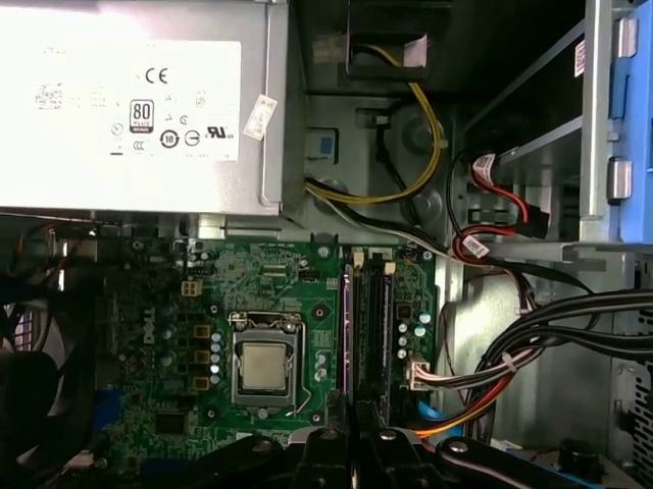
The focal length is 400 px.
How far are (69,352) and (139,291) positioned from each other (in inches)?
2.85

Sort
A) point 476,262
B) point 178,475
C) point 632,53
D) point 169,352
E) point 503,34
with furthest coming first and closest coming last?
point 169,352 → point 476,262 → point 503,34 → point 632,53 → point 178,475

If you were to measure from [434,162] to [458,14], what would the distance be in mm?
94

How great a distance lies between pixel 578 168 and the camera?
0.740ft

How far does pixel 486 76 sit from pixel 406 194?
0.265 feet

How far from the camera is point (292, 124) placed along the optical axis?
168mm

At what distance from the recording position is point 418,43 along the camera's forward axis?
0.145 m

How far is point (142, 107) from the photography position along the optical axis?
0.143 metres

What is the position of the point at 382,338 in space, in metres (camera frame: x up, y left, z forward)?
(-0.061, -0.038, 0.273)

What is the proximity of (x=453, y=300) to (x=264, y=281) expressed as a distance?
135mm

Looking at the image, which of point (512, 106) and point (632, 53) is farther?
point (512, 106)

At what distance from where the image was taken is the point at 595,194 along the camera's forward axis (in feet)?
0.449

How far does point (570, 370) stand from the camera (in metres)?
0.303

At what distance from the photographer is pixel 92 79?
0.470 ft

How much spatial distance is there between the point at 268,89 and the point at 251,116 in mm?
12

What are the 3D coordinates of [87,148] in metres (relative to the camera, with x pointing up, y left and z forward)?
(0.036, 0.086, 0.144)

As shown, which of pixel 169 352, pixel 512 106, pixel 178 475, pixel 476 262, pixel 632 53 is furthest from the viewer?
pixel 169 352

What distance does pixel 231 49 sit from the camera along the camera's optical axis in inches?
5.61

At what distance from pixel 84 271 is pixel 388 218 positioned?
0.203m

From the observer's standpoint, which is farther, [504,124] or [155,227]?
[155,227]

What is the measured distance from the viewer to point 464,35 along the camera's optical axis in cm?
17.7

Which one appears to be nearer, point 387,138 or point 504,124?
point 504,124

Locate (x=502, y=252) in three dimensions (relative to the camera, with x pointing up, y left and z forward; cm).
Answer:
(-0.2, -8.9, 20.3)
